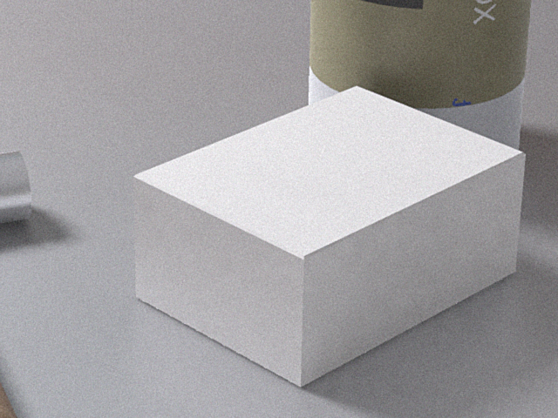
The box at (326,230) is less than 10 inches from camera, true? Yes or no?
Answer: no
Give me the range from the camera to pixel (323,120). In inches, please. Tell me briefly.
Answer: Looks like 27.1 inches.
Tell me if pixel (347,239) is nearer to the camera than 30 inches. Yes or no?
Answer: yes
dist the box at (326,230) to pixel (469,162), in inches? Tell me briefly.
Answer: approx 2.9 inches
